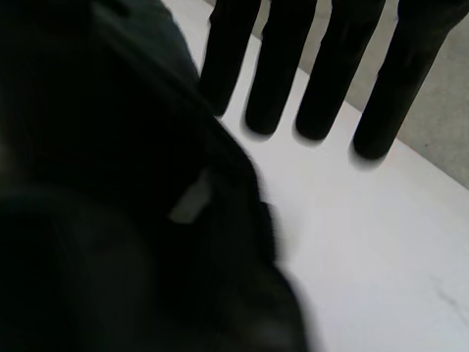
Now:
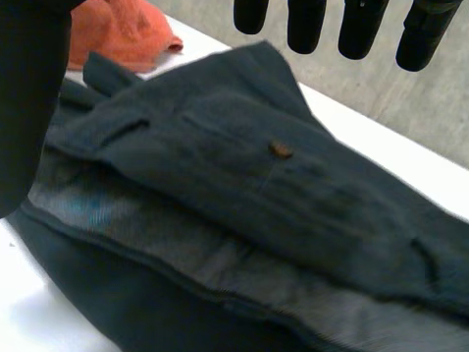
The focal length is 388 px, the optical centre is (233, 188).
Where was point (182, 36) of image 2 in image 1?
out of view
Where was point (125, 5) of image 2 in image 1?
out of view
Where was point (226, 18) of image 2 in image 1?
out of view
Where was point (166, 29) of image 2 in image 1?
out of view
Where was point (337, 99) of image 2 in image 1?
out of view
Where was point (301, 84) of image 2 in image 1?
out of view
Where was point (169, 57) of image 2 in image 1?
out of view
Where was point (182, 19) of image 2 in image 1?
out of view
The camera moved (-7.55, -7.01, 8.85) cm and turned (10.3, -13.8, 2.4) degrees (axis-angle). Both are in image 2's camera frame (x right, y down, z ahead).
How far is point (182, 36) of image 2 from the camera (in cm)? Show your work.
Match in image 1: out of view, so can't triangulate
Estimated depth ≈ 66.6 cm
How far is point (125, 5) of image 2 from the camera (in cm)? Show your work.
Match in image 1: out of view, so can't triangulate
Estimated depth ≈ 39.6 cm
